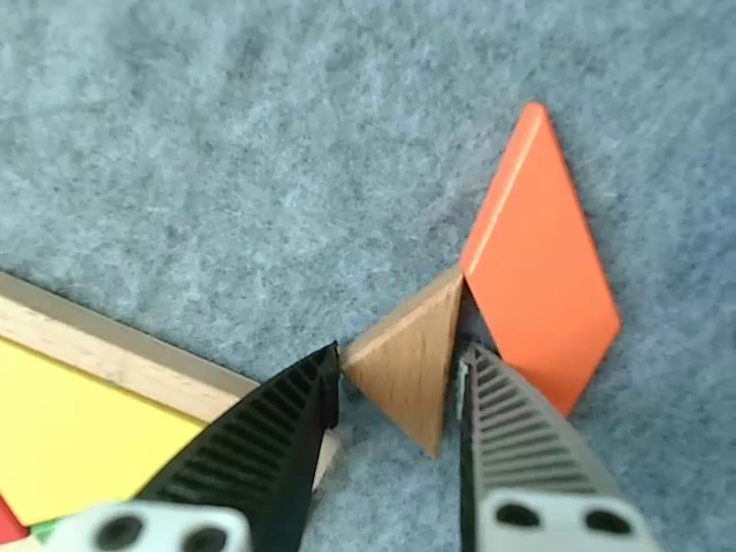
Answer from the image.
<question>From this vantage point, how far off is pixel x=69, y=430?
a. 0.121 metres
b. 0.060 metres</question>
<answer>a</answer>
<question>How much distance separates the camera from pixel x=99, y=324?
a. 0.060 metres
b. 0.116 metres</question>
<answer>b</answer>
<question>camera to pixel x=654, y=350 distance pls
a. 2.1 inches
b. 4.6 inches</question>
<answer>b</answer>
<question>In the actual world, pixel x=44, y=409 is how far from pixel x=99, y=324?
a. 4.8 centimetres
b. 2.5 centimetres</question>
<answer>b</answer>
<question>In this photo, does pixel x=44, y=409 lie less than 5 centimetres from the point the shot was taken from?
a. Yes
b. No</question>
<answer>b</answer>
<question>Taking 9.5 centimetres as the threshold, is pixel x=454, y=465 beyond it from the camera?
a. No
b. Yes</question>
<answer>b</answer>
